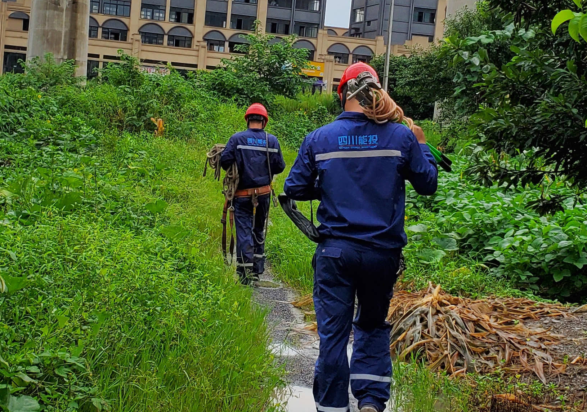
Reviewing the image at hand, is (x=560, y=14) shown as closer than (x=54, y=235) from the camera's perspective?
Yes

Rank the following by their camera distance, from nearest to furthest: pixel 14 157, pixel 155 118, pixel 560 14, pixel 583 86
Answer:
pixel 560 14
pixel 583 86
pixel 14 157
pixel 155 118

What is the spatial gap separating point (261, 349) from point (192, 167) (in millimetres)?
10554

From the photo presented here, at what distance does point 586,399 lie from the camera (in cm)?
542

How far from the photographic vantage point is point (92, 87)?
2383 centimetres

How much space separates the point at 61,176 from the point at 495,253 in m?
5.01

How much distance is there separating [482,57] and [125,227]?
3.56 metres

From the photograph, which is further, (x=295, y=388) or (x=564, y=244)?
(x=564, y=244)

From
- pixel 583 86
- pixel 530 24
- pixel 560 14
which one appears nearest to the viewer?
pixel 560 14

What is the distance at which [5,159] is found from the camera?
11167 mm

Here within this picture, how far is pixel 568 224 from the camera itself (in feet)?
32.8

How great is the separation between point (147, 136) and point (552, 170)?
13945 millimetres

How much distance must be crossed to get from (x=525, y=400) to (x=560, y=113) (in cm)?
187

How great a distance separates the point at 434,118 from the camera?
28115 mm

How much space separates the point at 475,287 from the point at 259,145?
2.84m

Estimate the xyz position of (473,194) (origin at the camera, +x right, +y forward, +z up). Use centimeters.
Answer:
(286, 1325, 19)

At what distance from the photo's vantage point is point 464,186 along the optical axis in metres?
14.9

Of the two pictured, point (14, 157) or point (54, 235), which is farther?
point (14, 157)

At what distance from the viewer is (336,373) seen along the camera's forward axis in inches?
187

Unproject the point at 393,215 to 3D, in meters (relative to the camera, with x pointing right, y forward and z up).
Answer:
(0.57, 4.78, -0.05)

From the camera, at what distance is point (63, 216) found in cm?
660

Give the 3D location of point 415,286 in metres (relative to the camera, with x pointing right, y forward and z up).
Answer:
(1.24, 8.43, -0.81)

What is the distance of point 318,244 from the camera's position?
200 inches
